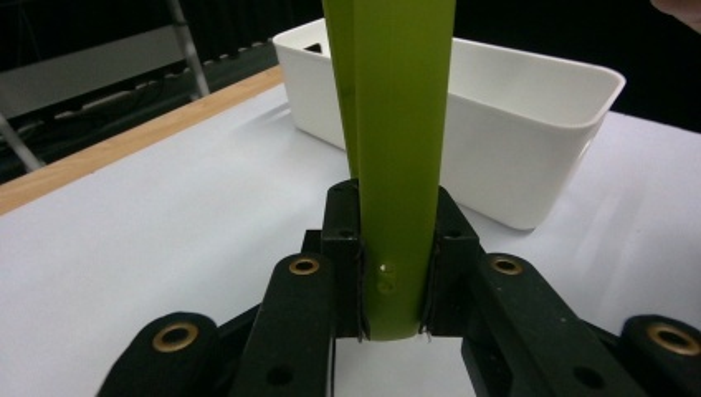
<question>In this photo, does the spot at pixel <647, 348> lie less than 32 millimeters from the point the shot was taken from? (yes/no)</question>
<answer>no</answer>
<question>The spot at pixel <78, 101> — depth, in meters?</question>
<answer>Around 1.775 meters.</answer>
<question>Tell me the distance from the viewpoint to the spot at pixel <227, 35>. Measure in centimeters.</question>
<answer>Looks like 220.1 centimeters.</answer>
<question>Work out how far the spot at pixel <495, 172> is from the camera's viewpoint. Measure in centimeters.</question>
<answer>It's about 24.3 centimeters away.</answer>
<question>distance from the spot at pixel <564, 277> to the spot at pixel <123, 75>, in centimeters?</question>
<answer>~176.4 centimeters</answer>
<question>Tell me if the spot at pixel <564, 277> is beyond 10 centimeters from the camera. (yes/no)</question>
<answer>yes</answer>
